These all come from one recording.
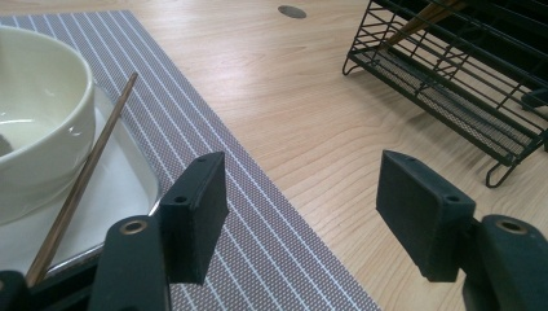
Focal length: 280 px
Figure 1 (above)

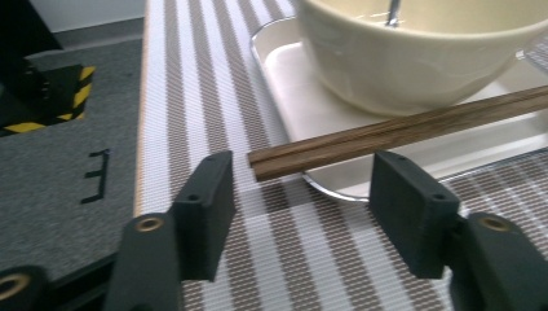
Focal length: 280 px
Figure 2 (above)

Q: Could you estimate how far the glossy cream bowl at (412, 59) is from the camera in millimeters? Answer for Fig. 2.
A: 106
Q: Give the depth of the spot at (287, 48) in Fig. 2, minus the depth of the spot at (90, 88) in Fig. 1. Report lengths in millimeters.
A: 65
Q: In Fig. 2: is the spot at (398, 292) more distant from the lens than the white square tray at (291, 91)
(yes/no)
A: No
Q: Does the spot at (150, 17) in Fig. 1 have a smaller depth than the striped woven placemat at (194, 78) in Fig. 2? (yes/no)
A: No
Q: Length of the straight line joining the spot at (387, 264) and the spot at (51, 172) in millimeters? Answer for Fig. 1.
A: 209
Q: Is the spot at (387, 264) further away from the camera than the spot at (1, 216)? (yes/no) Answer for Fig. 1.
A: Yes
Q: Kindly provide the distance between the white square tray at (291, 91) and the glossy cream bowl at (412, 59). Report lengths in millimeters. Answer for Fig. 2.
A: 89
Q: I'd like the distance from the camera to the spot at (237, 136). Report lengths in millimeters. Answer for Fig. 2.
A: 168
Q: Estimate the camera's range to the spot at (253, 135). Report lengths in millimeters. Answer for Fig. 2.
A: 168
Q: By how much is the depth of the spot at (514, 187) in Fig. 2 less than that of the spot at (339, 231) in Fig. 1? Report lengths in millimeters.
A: 66
